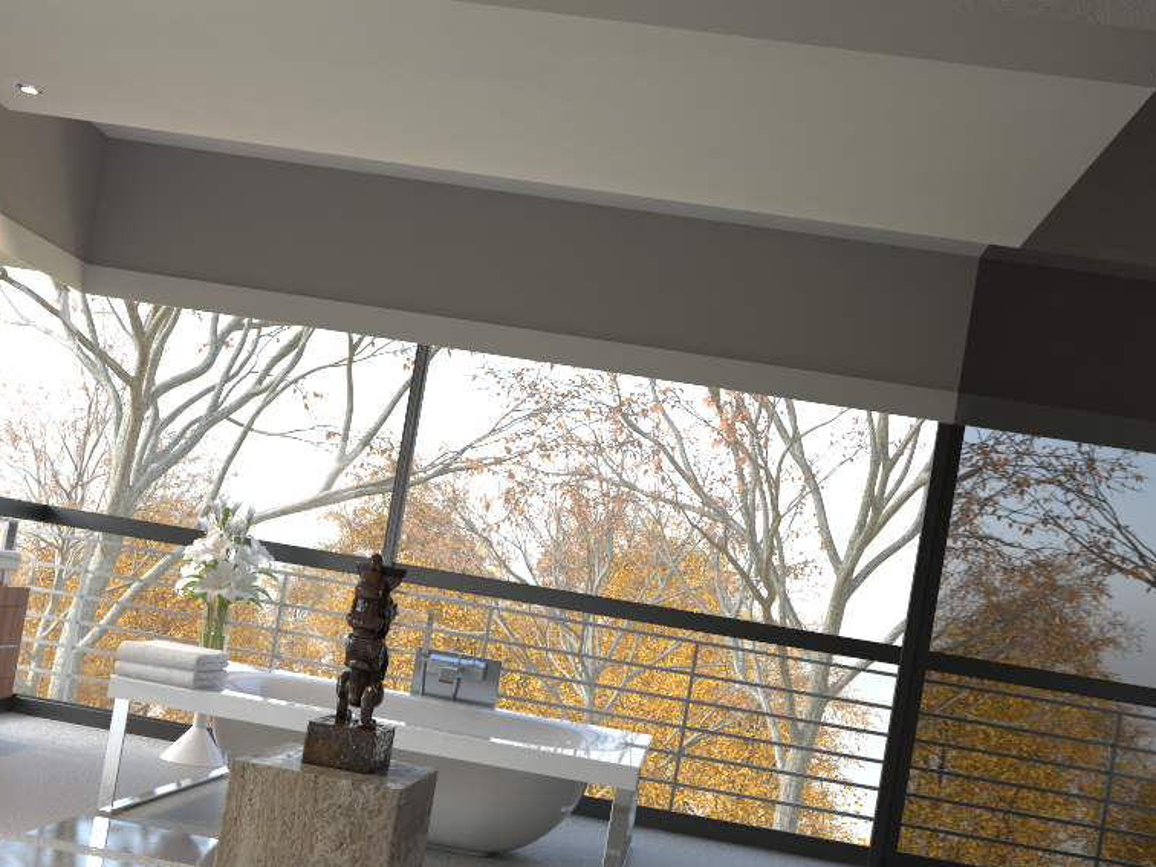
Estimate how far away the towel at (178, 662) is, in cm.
504.5
